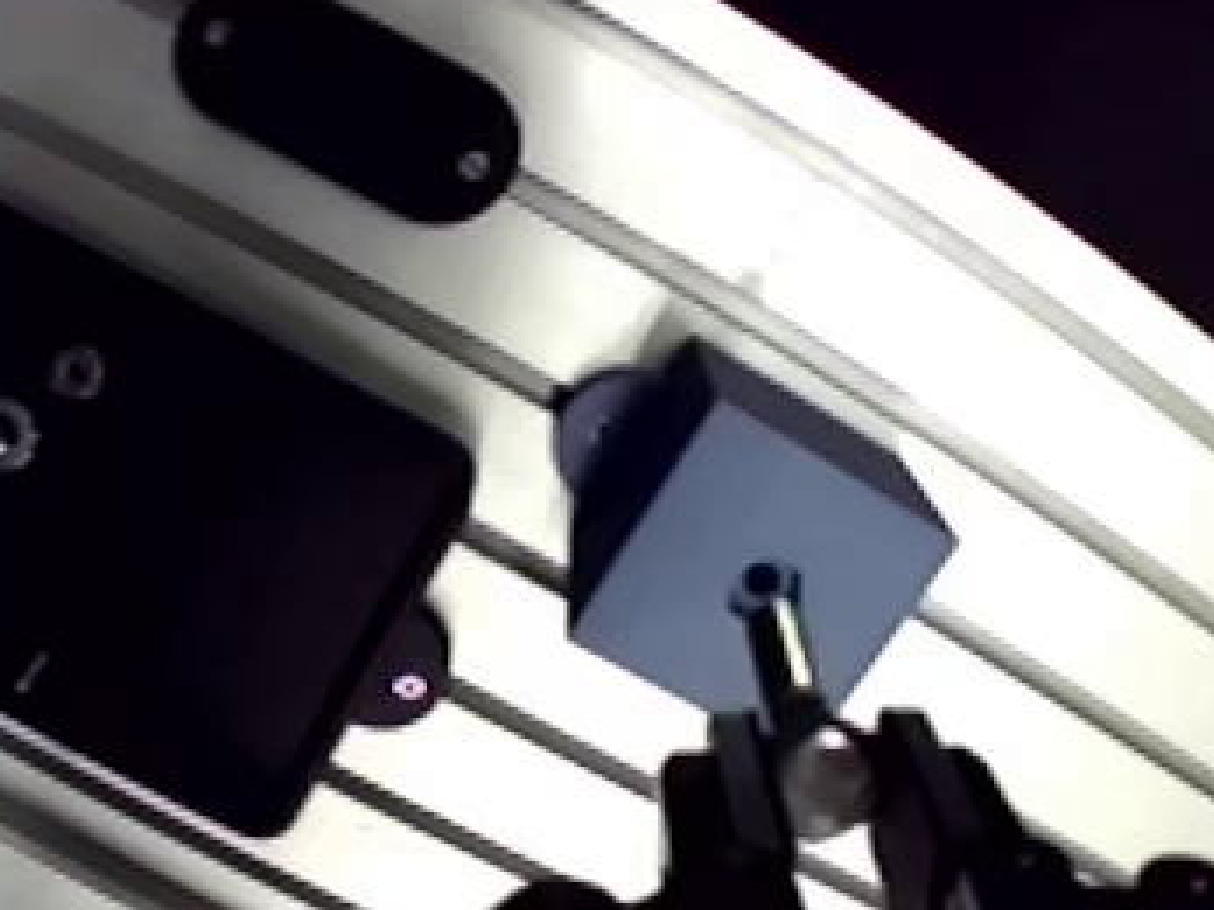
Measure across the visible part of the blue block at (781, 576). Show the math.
Actual span ≈ 9.5 cm
Endpoints: (594, 465), (886, 638)
Span in the image = √((886 - 594)² + (638 - 465)²) = 339 px
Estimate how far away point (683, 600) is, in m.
0.339
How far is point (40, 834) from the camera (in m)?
0.453
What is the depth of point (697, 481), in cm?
32.6
